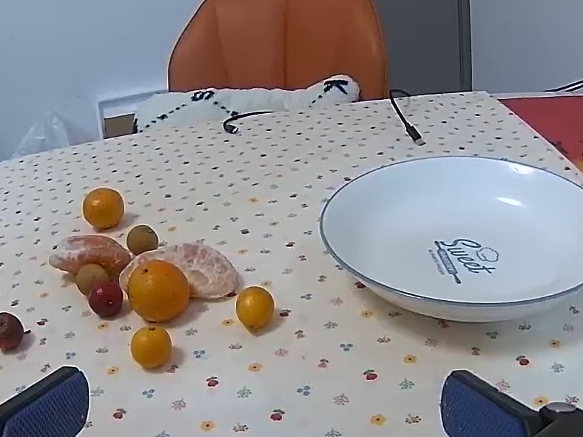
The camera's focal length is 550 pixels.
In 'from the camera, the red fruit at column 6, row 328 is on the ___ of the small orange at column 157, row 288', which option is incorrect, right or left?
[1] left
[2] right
2
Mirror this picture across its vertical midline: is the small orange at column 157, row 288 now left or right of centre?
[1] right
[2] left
1
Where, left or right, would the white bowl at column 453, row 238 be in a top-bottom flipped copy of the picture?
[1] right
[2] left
1
